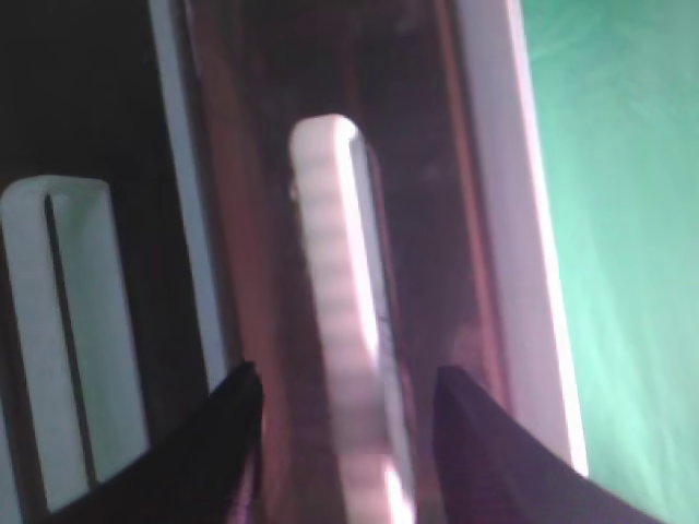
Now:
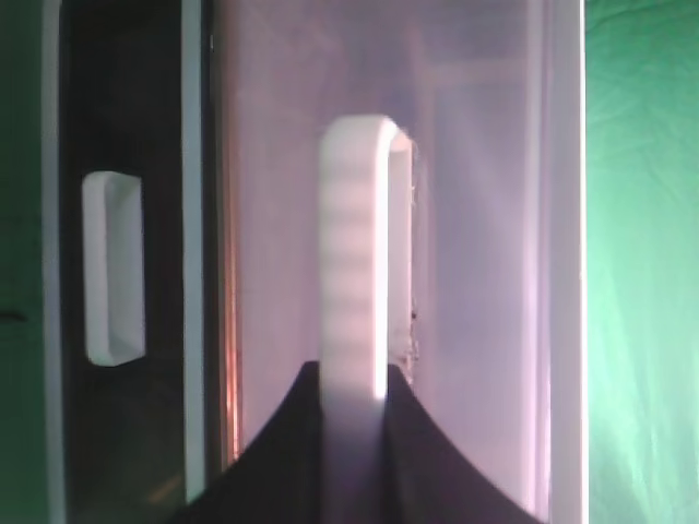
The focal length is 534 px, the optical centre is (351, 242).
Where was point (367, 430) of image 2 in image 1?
moved
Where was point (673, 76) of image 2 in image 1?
out of view
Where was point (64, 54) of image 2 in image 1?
out of view
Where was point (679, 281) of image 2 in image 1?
[682, 247]
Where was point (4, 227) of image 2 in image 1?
out of view
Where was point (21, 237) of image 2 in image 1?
out of view
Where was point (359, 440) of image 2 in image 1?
moved
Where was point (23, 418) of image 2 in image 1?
out of view
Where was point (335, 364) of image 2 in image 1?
moved
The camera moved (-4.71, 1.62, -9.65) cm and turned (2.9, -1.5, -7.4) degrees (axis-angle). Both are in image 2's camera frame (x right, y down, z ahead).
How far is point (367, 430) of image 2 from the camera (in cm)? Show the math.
Same point in image 1: it moved, so can't triangulate
Depth ≈ 9.4 cm
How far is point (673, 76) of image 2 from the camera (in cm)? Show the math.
Same point in image 1: out of view, so can't triangulate
Depth ≈ 40.3 cm
